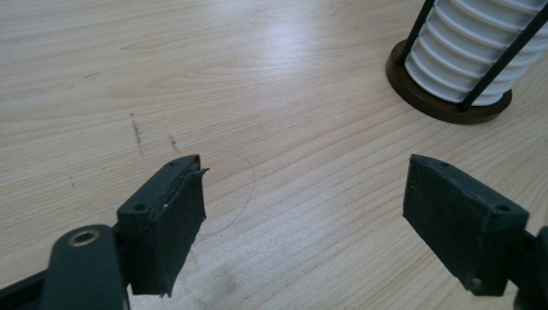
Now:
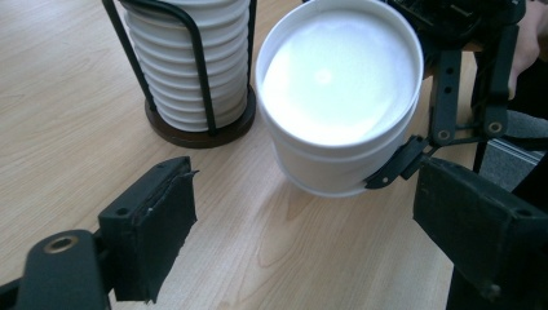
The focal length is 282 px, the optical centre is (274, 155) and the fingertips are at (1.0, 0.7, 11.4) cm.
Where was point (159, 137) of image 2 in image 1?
[396, 93]
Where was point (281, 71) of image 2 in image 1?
out of view
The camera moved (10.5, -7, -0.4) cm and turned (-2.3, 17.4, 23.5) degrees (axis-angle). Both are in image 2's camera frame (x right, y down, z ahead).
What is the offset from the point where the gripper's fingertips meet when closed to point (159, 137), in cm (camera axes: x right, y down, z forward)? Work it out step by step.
Match in image 1: (396, 93)
Lens distortion: small
Without the rotation = (396, 93) rotated by (2.3, -17.4, -23.5) degrees = (272, 61)
Parallax in x = 272 - 159 = 113 px
Pixels from centre = 272 - 274 = -2 px
Depth = (focal length * move right - pixels from centre * move ahead) / parallax = (282 * 10.5 - (-2) * (-0.4)) / 113 = (2961 - 0.8) / 113 = 2960.2 / 113 = 26.2 cm
Right of the camera = (x - centre x) * depth / focal length = (159 - 274) * 26.2 / 282 = -10.7 cm
Down from the camera = (y - centre y) * depth / focal length = (137 - 155) * 26.2 / 282 = -1.7 cm
Offset = (right, down, depth) - fingertips = (-10.7, -1.7, 26.2) - (1.0, 0.7, 11.4) = (-11.7, -2.4, 14.8) cm
Would the fingertips close on that exact spot? no
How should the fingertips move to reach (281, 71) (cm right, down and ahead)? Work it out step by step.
Match in image 1: out of view, so can't triangulate
Estimated depth: about 12.9 cm
Right of the camera = (x - centre x) * depth / focal length = (281 - 274) * 12.9 / 282 = 0.3 cm
Down from the camera = (y - centre y) * depth / focal length = (71 - 155) * 12.9 / 282 = -3.8 cm
Offset = (right, down, depth) - fingertips = (0.3, -3.8, 12.9) - (1.0, 0.7, 11.4) = (-0.7, -4.5, 1.5) cm
Would the fingertips close on that exact spot? no
